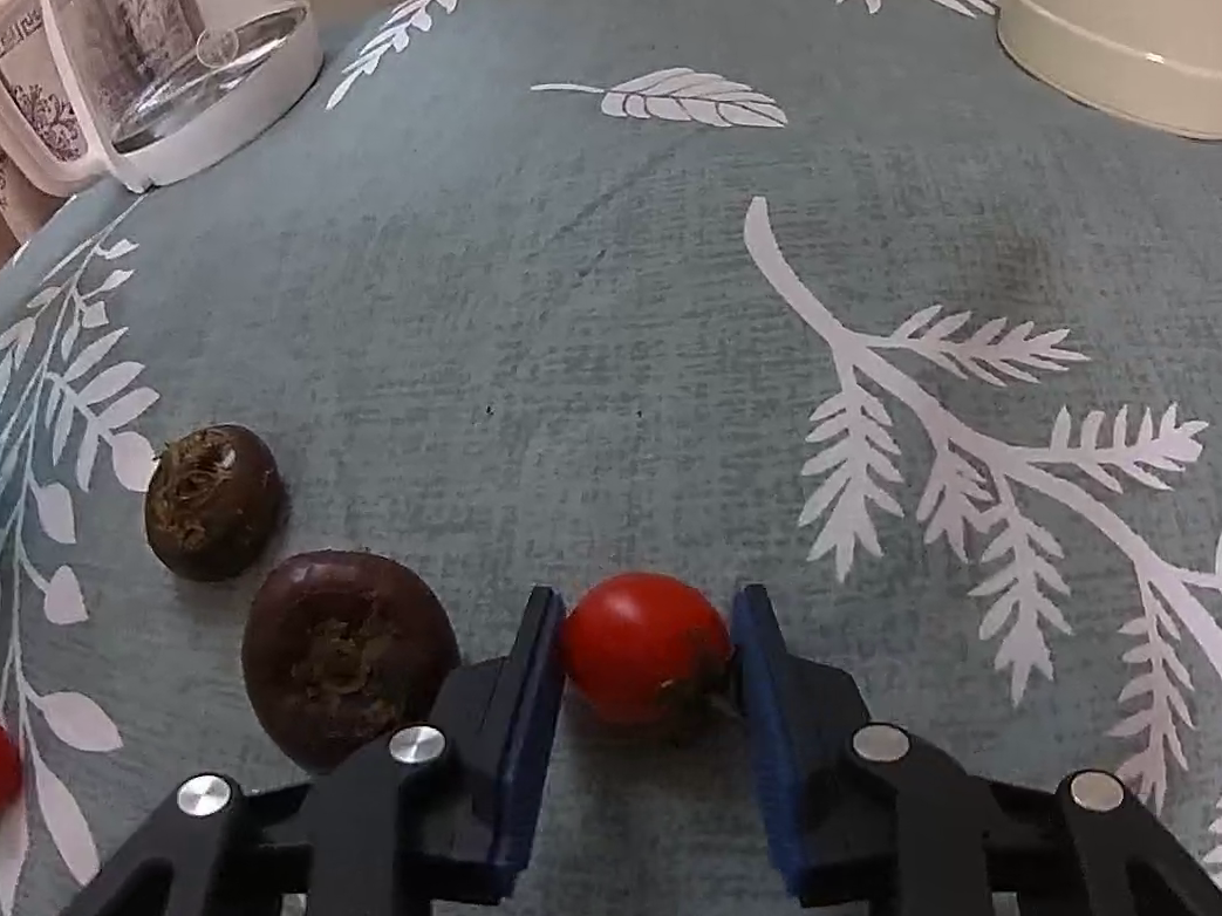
the small red tomato at [644, 642] width across (inches)	1.0
